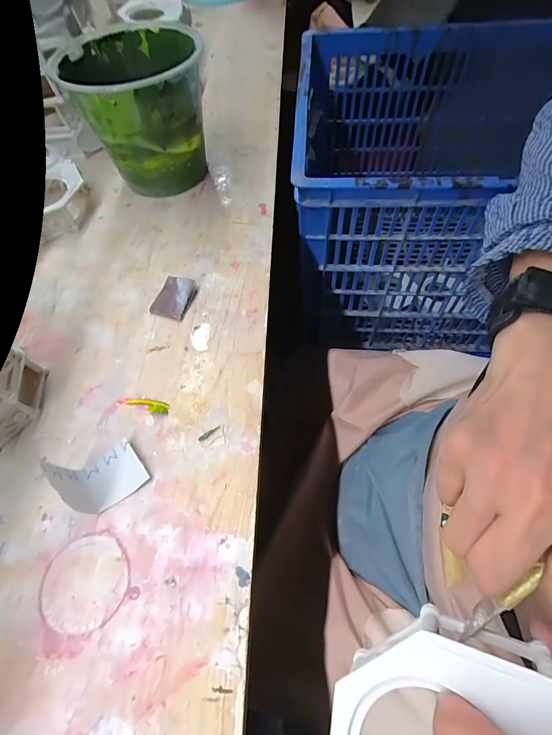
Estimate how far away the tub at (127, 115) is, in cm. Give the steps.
Edge pixels: (140, 22), (141, 196)
True size ≈ 22.0 cm
Size in pixels = sqrt((141 - 140)^2 + (196 - 22)^2) = 174 px
Focal length ≈ 350 px
Depth = focal length * true size / size in pixels = 350 * 22.0 / 174 = 44.3 cm
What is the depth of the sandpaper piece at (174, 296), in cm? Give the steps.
Edge pixels: (185, 277), (164, 317)
True size ≈ 4.9 cm
Size in pixels = sqrt((185 - 164)^2 + (317 - 277)^2) = 45 px
Depth = focal length * true size / size in pixels = 350 * 4.9 / 45 = 38.1 cm
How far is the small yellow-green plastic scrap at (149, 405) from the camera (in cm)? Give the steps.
Edge pixels: (124, 401), (169, 409)
True size ≈ 4.2 cm
Size in pixels = sqrt((169 - 124)^2 + (409 - 401)^2) = 46 px
Depth = focal length * true size / size in pixels = 350 * 4.2 / 46 = 32.0 cm
